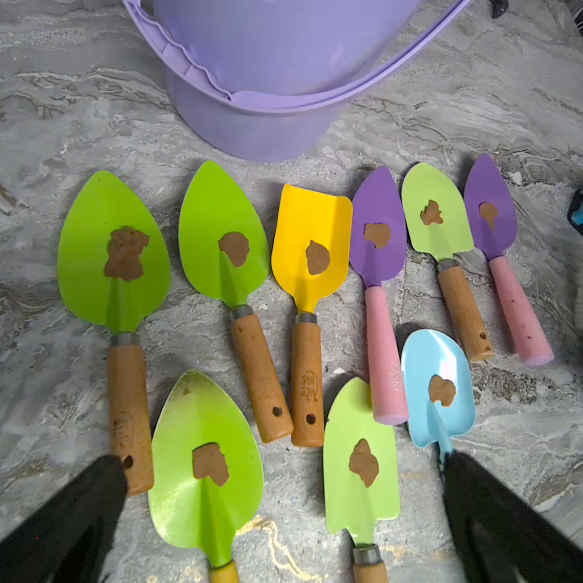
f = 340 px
Q: How much distance separates the camera from the wooden trowel handles at <306, 386> in m? Digits only.
A: 0.235
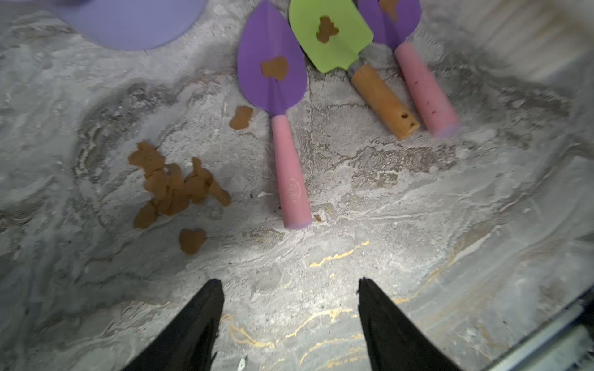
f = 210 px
Q: How much distance separates the camera from the purple-bladed trowel at <290, 179> in m? Digits only.
A: 0.183
